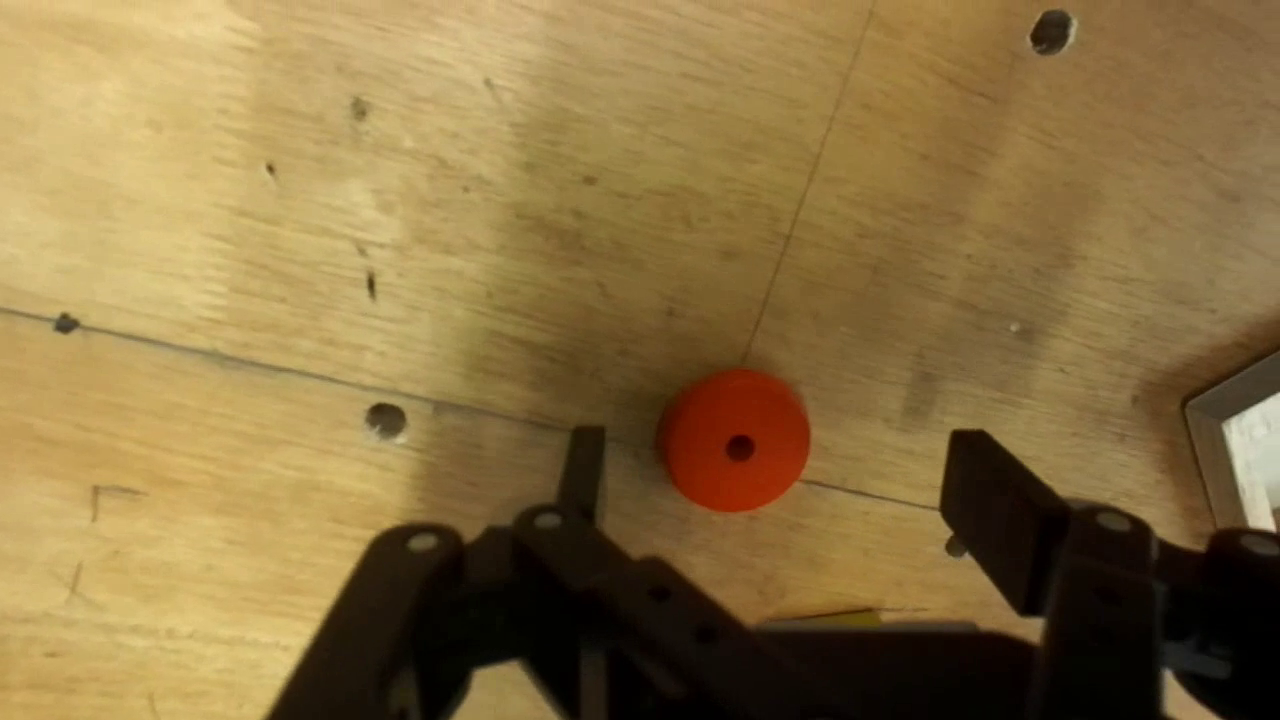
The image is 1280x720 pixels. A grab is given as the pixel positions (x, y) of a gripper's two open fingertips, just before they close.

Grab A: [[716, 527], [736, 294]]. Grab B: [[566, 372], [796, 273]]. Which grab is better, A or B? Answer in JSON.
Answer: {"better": "A", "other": "misses"}

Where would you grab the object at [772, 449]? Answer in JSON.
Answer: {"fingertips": [[617, 466], [832, 369]]}

